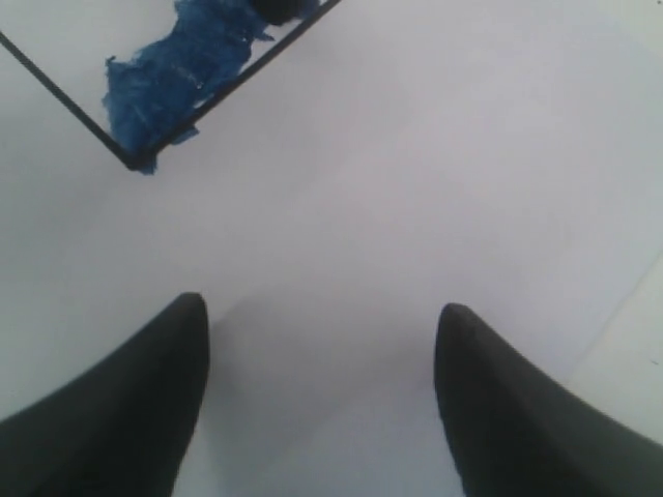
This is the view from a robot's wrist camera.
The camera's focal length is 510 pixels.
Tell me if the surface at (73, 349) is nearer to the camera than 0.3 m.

yes

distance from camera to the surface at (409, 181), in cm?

The surface at (409, 181) is at a depth of 15.3 cm.

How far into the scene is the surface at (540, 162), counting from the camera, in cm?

Measured from the camera, the surface at (540, 162) is 15.7 cm away.

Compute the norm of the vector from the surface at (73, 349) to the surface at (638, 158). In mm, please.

From the surface at (73, 349) to the surface at (638, 158) it is 172 mm.

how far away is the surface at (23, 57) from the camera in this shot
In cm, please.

In camera coordinates, the surface at (23, 57) has a depth of 15.7 cm.

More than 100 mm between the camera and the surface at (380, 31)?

yes

